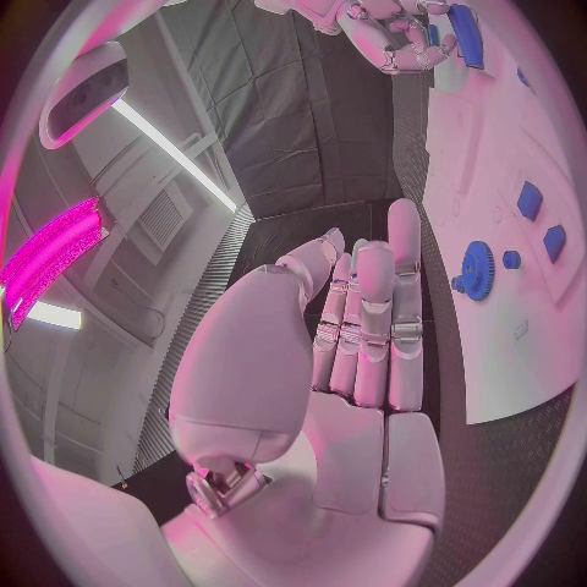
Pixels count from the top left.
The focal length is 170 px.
**Question:** Quick one: depth of the spot at pixel x=234, y=226, in cm?
**Answer:** About 172 cm

**Question:** the depth at the spot at pixel x=176, y=300, in cm?
**Answer:** About 139 cm

**Question:** Using depth, how far is the spot at pixel x=294, y=198 from the spot at pixel x=176, y=300, in cm?
**Answer:** About 135 cm

